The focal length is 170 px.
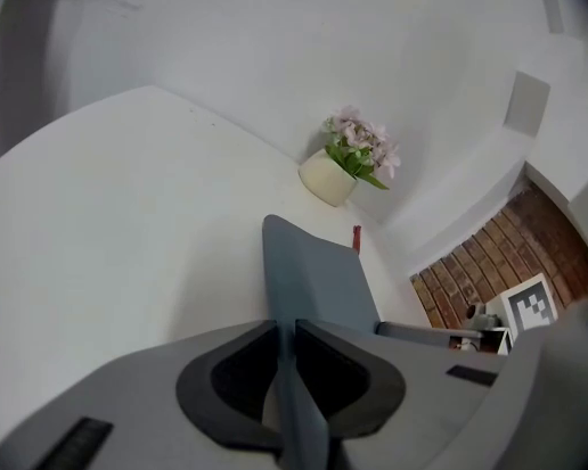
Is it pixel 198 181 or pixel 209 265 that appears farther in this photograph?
pixel 198 181

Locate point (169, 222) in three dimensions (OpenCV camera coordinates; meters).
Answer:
(-0.097, -0.010, 0.115)

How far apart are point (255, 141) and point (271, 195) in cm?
18.6

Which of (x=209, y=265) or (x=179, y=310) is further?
(x=209, y=265)

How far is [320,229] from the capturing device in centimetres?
28.0

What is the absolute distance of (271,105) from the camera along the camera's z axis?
0.32 meters

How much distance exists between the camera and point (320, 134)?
15.36 inches

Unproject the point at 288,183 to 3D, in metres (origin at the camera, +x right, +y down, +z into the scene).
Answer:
(-0.009, -0.094, 0.308)

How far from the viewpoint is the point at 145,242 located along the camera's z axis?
0.308 ft

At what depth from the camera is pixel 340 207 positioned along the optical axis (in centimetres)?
43.0

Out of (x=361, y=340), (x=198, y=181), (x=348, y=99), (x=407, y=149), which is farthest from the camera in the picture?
(x=407, y=149)

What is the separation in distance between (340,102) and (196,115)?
31.3 cm

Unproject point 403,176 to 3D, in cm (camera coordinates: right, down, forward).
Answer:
(38.4, -20.1, 52.8)

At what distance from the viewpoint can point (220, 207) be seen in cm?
16.3

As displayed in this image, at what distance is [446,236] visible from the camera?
568 millimetres

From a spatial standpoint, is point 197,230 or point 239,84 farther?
point 239,84

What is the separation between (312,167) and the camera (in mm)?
346

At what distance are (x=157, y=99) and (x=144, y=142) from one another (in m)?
0.17

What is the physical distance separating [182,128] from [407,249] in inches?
30.68

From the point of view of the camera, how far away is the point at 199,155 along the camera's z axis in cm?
19.0

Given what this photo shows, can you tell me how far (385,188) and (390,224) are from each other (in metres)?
0.39

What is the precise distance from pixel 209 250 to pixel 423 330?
21.2 cm

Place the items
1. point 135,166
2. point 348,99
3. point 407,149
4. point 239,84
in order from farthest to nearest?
1. point 407,149
2. point 348,99
3. point 239,84
4. point 135,166
